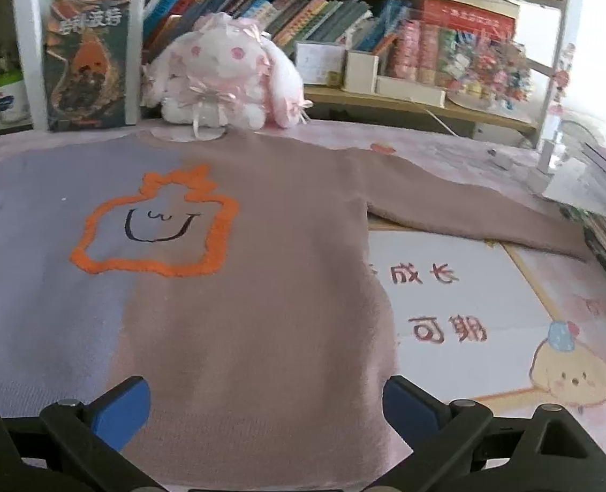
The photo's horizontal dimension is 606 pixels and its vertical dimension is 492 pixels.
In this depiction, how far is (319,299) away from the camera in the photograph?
27.6cm

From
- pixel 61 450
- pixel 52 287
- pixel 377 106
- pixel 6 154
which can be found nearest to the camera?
pixel 61 450

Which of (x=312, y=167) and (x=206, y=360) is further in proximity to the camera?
(x=312, y=167)

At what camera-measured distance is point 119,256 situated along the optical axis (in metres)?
0.295

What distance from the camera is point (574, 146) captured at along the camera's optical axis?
459 millimetres

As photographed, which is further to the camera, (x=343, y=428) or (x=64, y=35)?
(x=64, y=35)

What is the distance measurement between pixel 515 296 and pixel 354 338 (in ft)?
0.567

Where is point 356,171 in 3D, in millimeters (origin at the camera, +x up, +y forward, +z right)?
(85, 449, 62)

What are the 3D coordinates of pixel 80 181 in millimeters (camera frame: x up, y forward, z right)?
(78, 390, -244)

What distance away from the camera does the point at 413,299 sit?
30.0 centimetres

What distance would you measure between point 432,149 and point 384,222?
0.263 metres

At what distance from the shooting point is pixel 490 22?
624mm

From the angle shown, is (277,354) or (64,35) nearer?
(277,354)

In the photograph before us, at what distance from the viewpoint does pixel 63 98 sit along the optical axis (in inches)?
21.09

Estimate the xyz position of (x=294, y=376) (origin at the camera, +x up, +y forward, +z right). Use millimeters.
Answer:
(-75, 222, -4)

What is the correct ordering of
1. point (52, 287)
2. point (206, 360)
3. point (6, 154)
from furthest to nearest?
point (6, 154) > point (52, 287) > point (206, 360)

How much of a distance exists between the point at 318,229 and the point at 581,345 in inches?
10.06

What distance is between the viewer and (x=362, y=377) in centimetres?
21.8

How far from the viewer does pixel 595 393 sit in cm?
23.2

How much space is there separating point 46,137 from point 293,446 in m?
0.620

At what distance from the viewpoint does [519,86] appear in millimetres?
658

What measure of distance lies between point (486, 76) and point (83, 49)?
69.2cm

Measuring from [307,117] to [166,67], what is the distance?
0.231 meters
